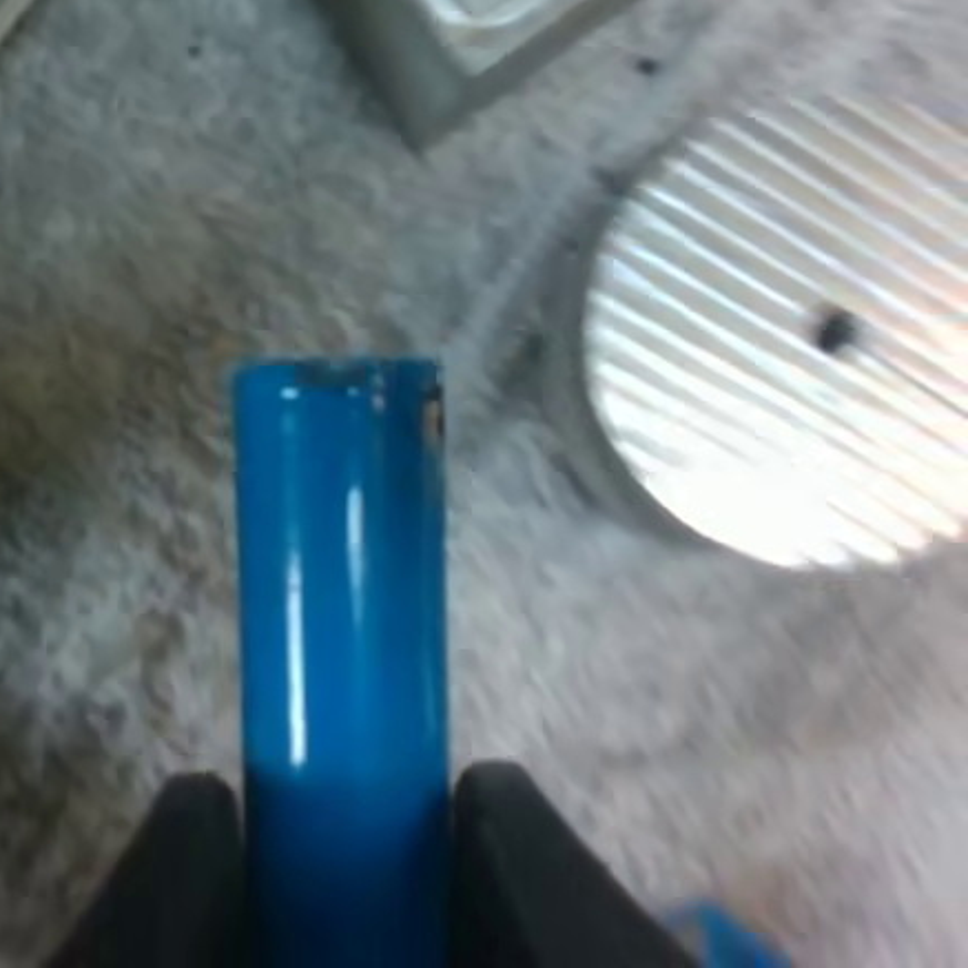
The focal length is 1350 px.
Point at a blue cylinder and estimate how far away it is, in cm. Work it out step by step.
Pixel: (340, 497)
Edge pixels: (243, 666), (445, 662)
Size in pixels = √((445 − 243)² + (666 − 662)²) = 202 px
Physical size ≈ 1.4 cm
Depth = focal length × physical size / size in pixels = 1350 × 1.4 / 202 = 9.4 cm
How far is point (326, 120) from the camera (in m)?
0.163
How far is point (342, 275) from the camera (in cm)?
16.4
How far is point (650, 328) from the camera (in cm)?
13.7
